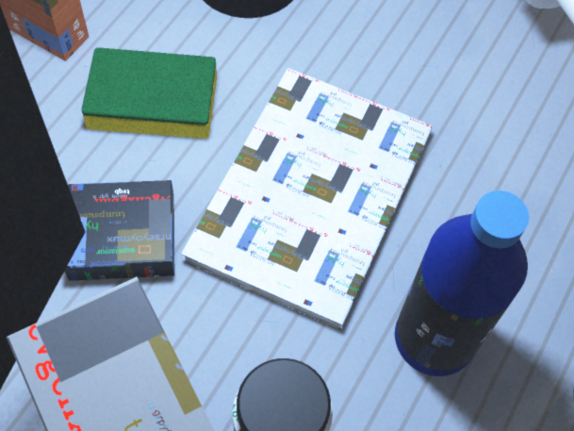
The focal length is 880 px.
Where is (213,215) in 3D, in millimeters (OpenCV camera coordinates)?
(-58, 0, 689)

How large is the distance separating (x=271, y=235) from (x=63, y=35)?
251mm

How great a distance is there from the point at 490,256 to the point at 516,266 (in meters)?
0.03

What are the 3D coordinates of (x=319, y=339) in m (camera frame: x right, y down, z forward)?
(0.025, 0.094, 0.659)

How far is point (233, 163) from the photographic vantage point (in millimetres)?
712

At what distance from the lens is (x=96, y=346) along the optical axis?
331 millimetres

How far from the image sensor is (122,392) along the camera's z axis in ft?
1.06

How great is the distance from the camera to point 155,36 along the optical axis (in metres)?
0.79

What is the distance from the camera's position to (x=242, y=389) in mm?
523

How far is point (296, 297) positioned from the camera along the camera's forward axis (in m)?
0.66

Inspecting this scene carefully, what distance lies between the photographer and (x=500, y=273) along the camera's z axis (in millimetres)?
509

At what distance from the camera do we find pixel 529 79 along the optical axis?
778 millimetres

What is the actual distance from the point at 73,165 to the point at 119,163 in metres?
0.04
